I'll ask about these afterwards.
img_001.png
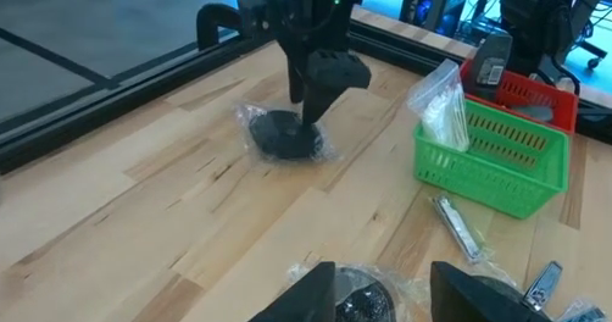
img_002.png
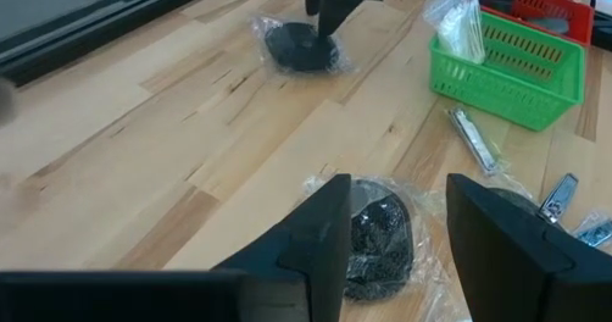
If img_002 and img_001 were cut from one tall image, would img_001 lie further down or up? Up.
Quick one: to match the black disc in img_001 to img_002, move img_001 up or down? Up.
